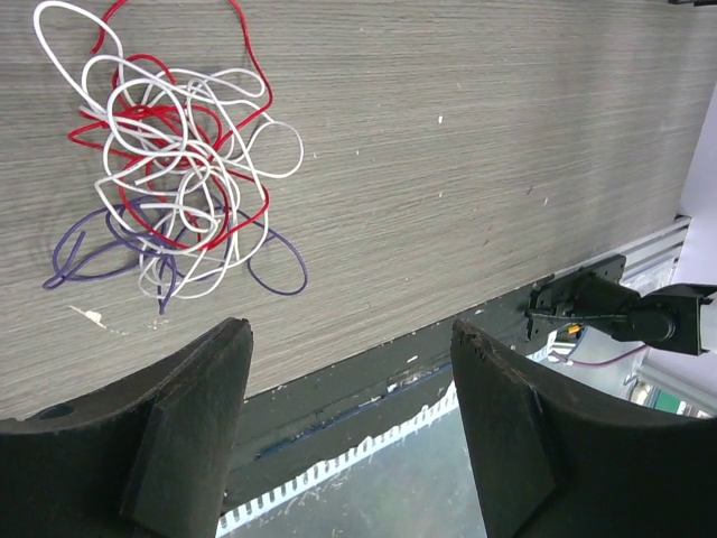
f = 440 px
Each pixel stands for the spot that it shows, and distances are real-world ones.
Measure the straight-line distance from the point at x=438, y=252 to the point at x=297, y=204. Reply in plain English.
The distance separating the point at x=438, y=252 and the point at x=297, y=204 is roughly 15.2 cm.
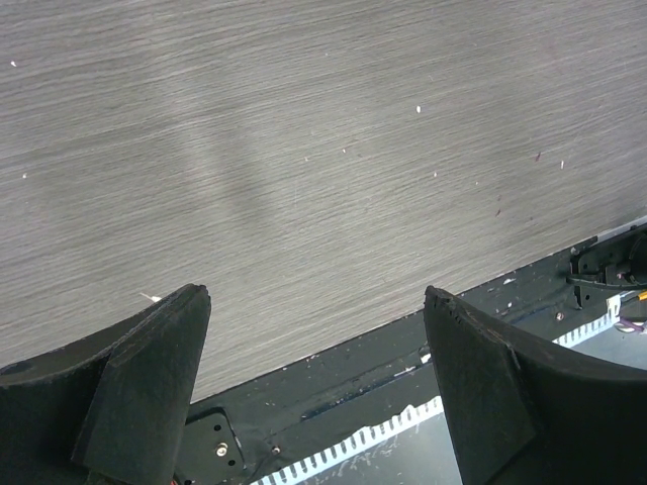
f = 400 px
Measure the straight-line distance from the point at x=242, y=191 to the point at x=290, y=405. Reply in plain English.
The distance separating the point at x=242, y=191 and the point at x=290, y=405 is roughly 20.5 cm.
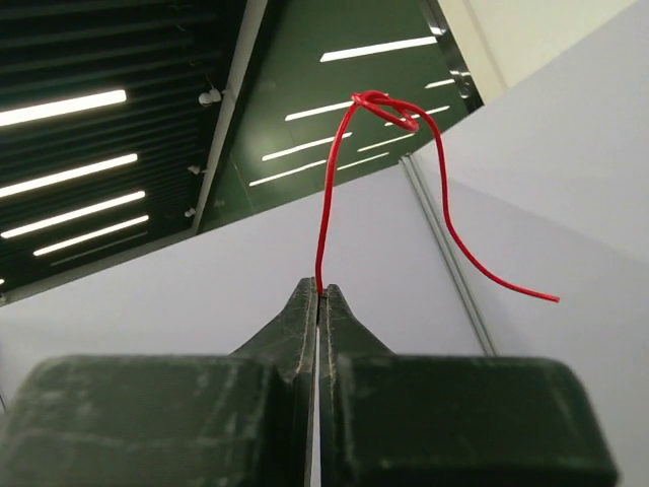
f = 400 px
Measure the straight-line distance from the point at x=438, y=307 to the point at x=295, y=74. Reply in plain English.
The distance separating the point at x=438, y=307 and the point at x=295, y=74 is roughly 286.1 cm.
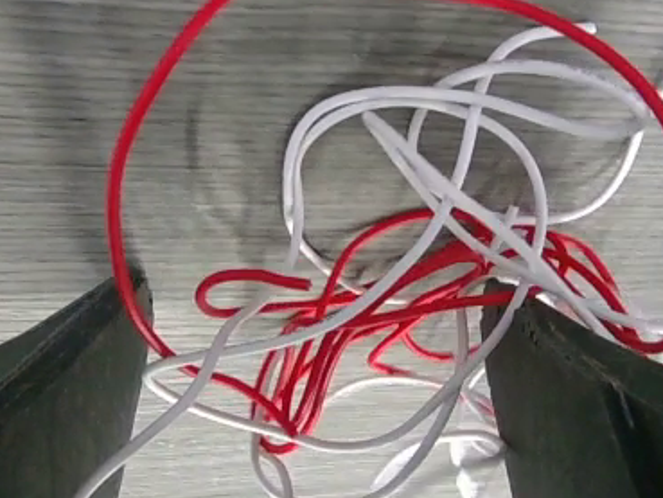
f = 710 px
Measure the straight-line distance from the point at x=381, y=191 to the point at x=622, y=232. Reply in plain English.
The distance separating the point at x=381, y=191 and the point at x=622, y=232 is roughly 6.1 cm.
